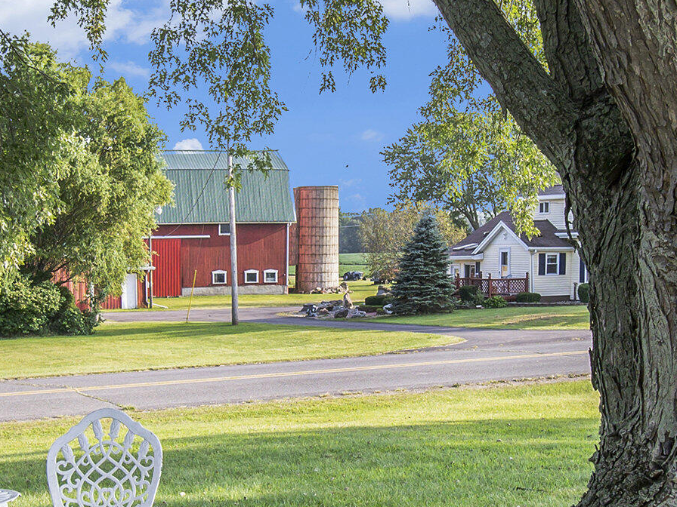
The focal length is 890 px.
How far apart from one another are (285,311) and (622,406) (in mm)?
38075

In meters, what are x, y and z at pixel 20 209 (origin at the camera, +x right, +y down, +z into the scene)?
(-2.82, -0.39, 7.89)

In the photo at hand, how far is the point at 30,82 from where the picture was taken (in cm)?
780

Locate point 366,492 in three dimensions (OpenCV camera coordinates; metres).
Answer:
(0.24, 2.07, 7.60)

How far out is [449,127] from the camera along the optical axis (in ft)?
28.7

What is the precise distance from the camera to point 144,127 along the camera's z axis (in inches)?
1279

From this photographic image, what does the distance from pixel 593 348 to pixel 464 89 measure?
4284 millimetres

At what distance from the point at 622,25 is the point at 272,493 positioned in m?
5.22

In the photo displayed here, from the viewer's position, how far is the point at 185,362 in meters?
22.4

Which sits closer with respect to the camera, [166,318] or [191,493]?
[191,493]

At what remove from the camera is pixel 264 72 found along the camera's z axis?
27.9ft

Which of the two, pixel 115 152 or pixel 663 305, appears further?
pixel 115 152

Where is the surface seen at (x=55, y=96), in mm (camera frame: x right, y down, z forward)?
(-2530, -1390, 7994)

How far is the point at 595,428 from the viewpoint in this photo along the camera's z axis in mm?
11761

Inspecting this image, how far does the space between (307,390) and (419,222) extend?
24.8 meters

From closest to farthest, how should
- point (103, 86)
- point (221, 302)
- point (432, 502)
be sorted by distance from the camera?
point (432, 502) < point (103, 86) < point (221, 302)

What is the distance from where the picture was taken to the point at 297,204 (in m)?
60.2

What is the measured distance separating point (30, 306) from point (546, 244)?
2925cm

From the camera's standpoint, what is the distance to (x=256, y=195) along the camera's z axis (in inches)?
2237

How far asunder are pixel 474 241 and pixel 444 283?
13.8 meters

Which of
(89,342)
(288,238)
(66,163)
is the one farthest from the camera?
(288,238)

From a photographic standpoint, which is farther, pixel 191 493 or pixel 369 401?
pixel 369 401

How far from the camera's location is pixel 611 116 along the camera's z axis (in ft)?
15.3
